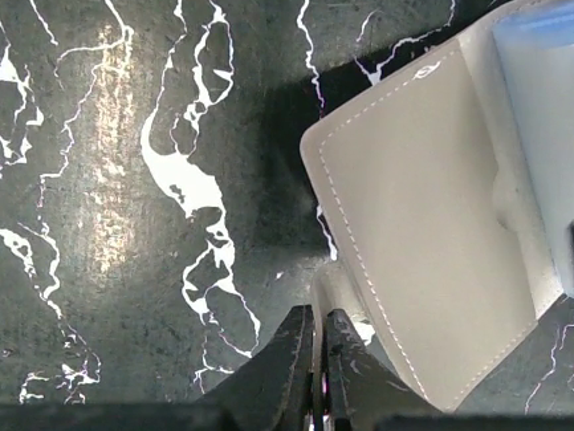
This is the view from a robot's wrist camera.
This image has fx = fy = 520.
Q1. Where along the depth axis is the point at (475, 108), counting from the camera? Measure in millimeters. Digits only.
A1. 147

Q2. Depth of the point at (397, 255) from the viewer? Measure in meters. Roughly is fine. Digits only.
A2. 0.15

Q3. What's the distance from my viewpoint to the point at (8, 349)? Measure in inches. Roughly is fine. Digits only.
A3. 7

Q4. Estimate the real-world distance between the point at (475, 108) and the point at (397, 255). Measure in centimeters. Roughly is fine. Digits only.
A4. 5

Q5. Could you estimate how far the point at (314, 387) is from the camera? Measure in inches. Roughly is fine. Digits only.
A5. 4

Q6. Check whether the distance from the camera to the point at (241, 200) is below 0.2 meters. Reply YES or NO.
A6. YES

